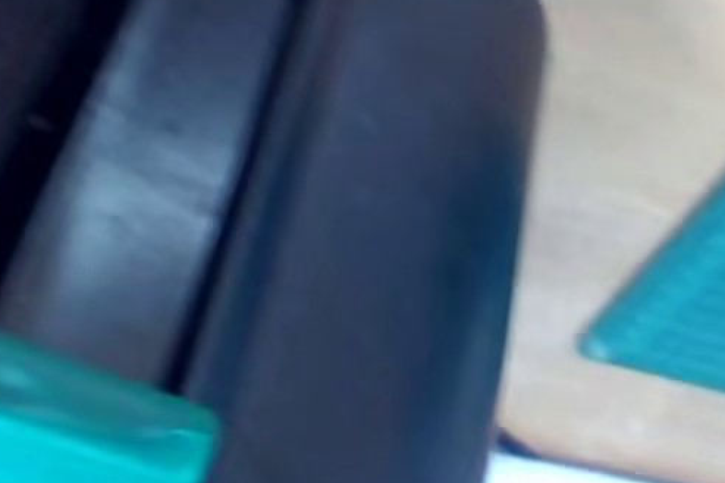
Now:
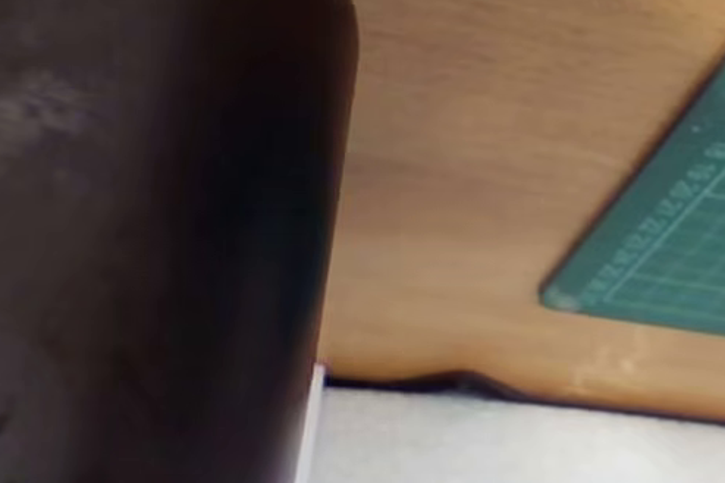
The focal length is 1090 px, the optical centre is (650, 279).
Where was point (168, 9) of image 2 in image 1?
[477, 26]
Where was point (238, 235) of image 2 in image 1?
[510, 169]
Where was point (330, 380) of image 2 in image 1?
hidden
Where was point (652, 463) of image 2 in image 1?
out of view
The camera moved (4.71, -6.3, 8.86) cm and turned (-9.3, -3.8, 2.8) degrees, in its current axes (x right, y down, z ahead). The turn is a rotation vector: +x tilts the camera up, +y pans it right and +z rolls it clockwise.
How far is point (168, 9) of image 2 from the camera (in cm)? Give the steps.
Same point in image 1: (477, 26)
Lens distortion: small
Corrected for the turn = (477, 26) rotated by (9.3, 3.8, -2.8) degrees = (526, -159)
Parallax in x = 526 − 168 = 358 px
Pixels from centre = 526 − 650 = -124 px
Depth = (focal length × move right − pixels from centre × move ahead) / parallax = (1090 × 4.71 − (-124) × 8.86) / 358 = (5133.9 − (-1098.64)) / 358 = 6232.54 / 358 = 17.4 cm
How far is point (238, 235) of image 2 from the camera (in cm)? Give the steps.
Same point in image 1: (510, 169)
Lens distortion: small
Corrected for the turn = (510, 169) rotated by (9.3, 3.8, -2.8) degrees = (570, -8)
Parallax in x = 570 − 238 = 332 px
Pixels from centre = 570 − 650 = -80 px
Depth = (focal length × move right − pixels from centre × move ahead) / parallax = (1090 × 4.71 − (-80) × 8.86) / 332 = (5133.9 − (-708.8)) / 332 = 5842.7 / 332 = 17.6 cm
